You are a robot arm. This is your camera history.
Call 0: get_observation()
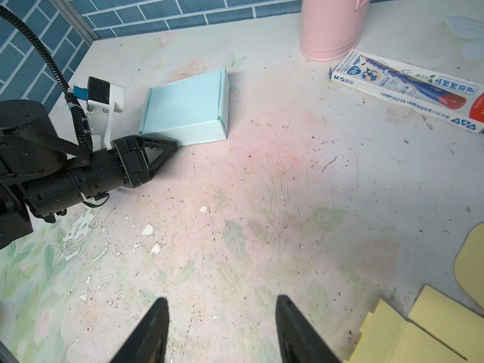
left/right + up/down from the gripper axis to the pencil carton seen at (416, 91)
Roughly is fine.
Right 26 centimeters, then up 8 centimeters

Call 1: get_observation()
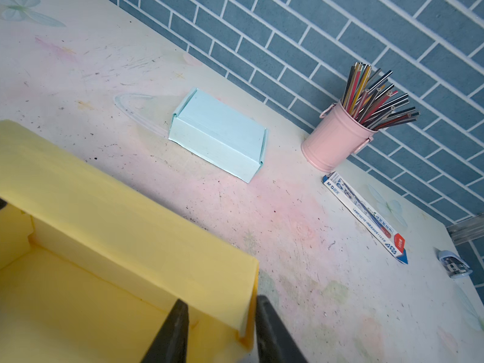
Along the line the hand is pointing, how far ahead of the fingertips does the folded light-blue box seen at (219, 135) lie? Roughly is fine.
Around 26 centimeters

